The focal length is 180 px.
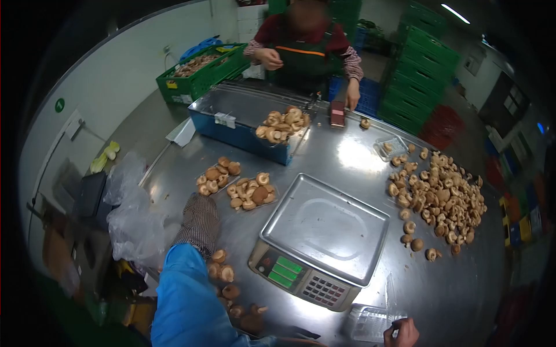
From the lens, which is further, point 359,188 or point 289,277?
point 359,188

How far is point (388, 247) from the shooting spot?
1.773 feet

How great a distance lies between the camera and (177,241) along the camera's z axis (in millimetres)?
325

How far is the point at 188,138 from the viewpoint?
0.733 metres

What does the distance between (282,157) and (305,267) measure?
0.395m

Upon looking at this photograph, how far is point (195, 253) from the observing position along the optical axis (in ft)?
1.064

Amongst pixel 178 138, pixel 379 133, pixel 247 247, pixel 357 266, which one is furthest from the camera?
pixel 379 133

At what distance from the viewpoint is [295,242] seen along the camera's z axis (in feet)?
1.504

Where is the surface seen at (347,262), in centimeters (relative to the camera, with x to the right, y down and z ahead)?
(15.5, 22.2, 42.3)

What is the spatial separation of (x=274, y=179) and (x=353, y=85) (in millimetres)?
585

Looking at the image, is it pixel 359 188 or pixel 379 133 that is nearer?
pixel 359 188

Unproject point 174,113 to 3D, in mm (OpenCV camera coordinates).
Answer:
(-865, -502, 1062)

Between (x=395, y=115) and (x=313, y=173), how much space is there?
1.525 meters

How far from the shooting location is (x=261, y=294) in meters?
0.461

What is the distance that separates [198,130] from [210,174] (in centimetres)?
35.2

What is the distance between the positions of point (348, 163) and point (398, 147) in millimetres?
307

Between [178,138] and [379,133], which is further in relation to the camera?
[379,133]

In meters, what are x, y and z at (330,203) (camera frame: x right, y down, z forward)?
(0.125, 0.070, 0.520)

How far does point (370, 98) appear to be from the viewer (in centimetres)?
182.6

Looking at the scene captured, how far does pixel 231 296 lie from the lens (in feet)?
1.388

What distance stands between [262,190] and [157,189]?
0.498 m

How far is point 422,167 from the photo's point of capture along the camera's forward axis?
73.1 centimetres

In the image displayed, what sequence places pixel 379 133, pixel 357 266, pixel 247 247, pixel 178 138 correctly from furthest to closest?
1. pixel 379 133
2. pixel 178 138
3. pixel 247 247
4. pixel 357 266
